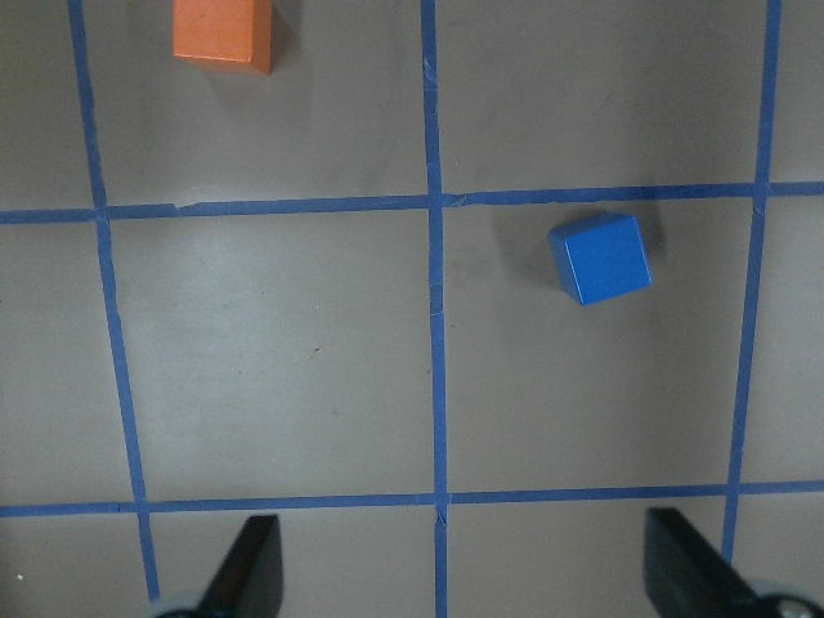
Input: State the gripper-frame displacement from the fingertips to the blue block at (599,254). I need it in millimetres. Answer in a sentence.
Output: The blue block at (599,254) is 109 millimeters to the right, 67 millimeters up and 242 millimeters forward.
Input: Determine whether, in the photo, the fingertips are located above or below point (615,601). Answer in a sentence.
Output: The fingertips appear above point (615,601) in the photo.
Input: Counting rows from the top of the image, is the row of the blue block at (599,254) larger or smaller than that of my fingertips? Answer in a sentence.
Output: The row number is smaller for the blue block at (599,254).
